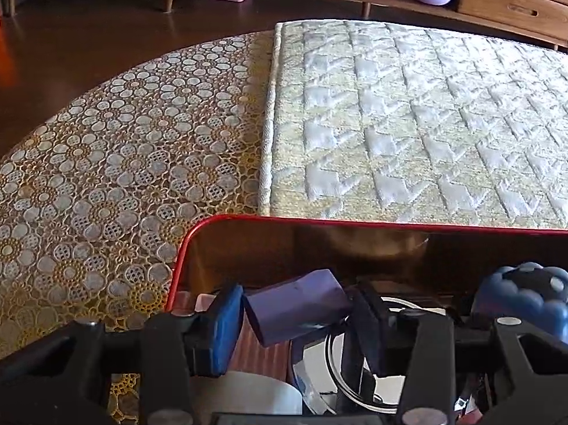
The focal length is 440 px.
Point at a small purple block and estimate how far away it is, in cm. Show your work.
Position in the image: (296, 313)
Opposite edges: (289, 280), (307, 333)
Size in the image = sqrt((307 - 289)^2 + (333 - 280)^2) = 56 px
Real size ≈ 1.9 cm
Depth = focal length * real size / size in the image = 440 * 1.9 / 56 = 14.9 cm
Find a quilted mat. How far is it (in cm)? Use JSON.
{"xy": [475, 132], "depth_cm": 31.9}
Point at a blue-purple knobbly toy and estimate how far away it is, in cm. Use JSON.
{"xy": [535, 302], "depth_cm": 12.3}
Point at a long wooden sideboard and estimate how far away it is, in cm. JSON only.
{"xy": [417, 3], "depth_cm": 141.5}
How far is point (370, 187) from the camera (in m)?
0.27
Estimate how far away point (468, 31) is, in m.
1.47
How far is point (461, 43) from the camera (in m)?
0.42
